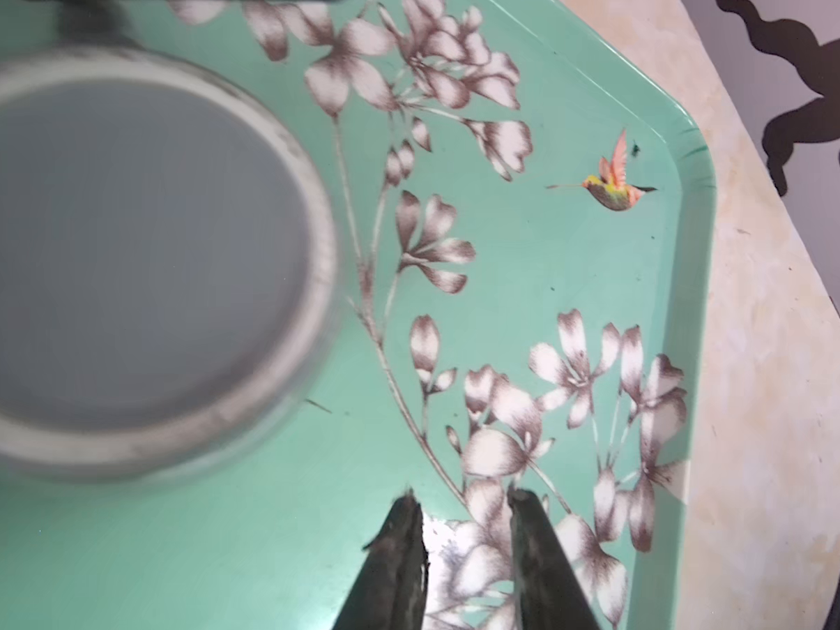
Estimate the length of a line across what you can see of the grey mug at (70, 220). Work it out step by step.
Physical span: about 12.3 cm
Edge pixels: (8, 62), (167, 467)
Span in the image = sqrt((167 - 8)^2 + (467 - 62)^2) = 435 px
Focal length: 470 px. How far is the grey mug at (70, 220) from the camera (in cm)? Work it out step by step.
Distance from the camera = focal length * physical span / span in the image = 470 * 12.3 / 435 = 13.3 cm
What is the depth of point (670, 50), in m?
0.316
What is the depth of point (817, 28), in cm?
35.1
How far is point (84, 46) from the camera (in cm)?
15.0
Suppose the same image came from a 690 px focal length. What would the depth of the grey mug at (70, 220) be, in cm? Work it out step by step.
Distance from the camera = focal length * physical span / span in the image = 690 * 12.3 / 435 = 19.5 cm
